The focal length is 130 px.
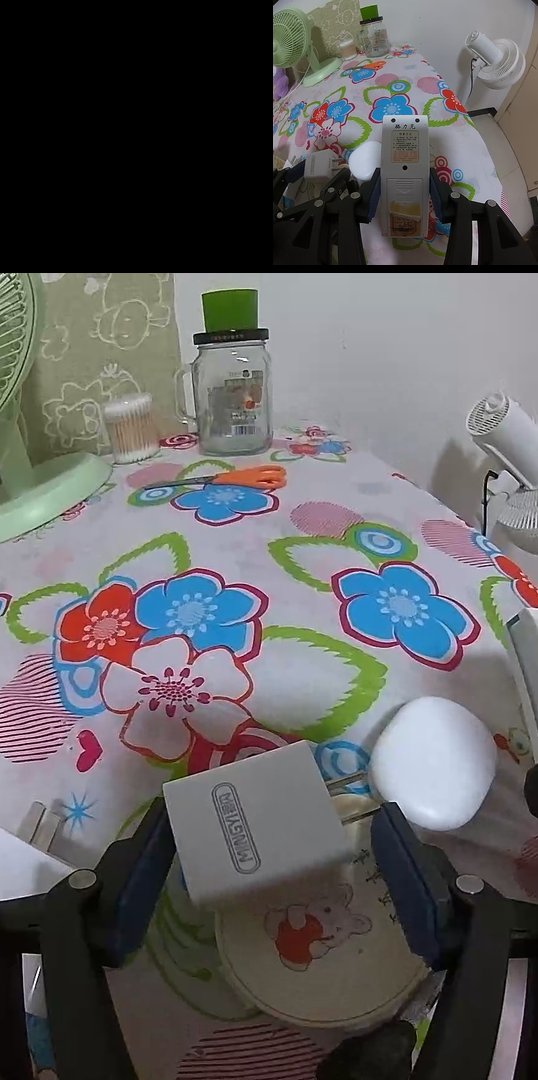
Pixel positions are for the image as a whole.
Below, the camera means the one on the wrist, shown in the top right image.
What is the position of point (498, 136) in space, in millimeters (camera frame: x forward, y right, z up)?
(972, 903, -20)

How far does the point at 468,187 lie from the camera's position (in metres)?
0.134

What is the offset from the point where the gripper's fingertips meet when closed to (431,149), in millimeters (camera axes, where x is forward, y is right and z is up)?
(41, 34, 21)

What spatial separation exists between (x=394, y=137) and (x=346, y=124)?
0.130 metres

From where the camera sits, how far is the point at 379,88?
9.84 inches

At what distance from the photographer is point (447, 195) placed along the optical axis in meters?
0.076

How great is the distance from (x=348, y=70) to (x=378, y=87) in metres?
0.169

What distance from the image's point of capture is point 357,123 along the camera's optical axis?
20.1cm

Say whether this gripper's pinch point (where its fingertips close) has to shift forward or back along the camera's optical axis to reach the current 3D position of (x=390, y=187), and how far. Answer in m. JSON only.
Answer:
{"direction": "back", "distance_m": 0.027}

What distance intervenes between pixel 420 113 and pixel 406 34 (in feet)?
1.450

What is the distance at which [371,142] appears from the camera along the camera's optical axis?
160mm

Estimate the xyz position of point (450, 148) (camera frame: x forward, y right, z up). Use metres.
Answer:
(0.166, 0.063, -0.022)

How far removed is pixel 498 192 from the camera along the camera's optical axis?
123 millimetres

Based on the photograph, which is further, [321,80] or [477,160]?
[321,80]

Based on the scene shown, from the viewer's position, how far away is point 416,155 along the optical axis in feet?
0.355

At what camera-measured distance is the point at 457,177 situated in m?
0.143

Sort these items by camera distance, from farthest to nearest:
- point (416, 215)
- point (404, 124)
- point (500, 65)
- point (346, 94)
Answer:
point (500, 65)
point (346, 94)
point (404, 124)
point (416, 215)

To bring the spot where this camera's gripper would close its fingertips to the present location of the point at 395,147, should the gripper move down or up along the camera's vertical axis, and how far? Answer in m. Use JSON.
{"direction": "up", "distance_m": 0.031}

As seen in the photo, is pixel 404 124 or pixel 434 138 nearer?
pixel 404 124

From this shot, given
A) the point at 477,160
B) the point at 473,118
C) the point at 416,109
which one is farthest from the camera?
the point at 473,118

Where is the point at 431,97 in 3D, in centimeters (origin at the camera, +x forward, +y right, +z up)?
(22.3, 4.8, 6.4)

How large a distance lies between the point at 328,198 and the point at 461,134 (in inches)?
7.27

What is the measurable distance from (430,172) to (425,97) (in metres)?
0.157

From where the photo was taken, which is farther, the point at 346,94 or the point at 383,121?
the point at 346,94

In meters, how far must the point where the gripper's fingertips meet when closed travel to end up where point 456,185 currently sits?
0.068

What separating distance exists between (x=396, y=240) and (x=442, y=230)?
0.180 ft

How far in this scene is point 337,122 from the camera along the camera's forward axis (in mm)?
208
